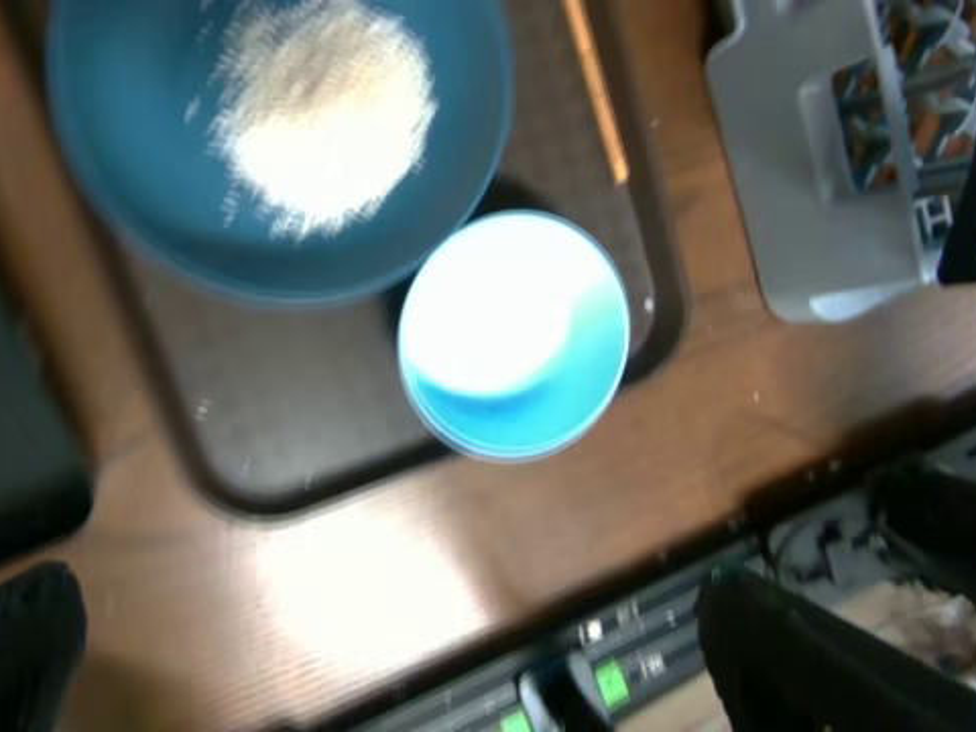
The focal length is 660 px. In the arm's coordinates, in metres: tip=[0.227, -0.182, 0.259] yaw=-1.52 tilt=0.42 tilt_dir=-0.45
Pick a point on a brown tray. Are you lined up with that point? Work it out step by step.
Brown tray: pixel (297, 423)
Going straight down, the gripper lands at: (285, 387)
Offset right in the picture ≈ 0.006 m
Offset up in the picture ≈ -0.020 m
Picture right, in the arm's axes = (cos(yaw), sin(yaw)) = (cos(-1.52), sin(-1.52)) = (0.051, -0.999)
Picture up, in the arm's axes = (-sin(yaw), cos(yaw)) = (0.999, 0.051)
Move = offset right × picture right + offset up × picture up = 0.006 × (0.051, -0.999) + (-0.020) × (0.999, 0.051) = (-0.020, -0.007) m
Target = tip + move = (0.227, -0.182) + (-0.020, -0.007) = (0.207, -0.189) m
Distance to move = √((-0.020)² + (-0.007)²) = 0.021 m
Lined up (within 0.02 m)? 0.021 ≥ 0.02, so no
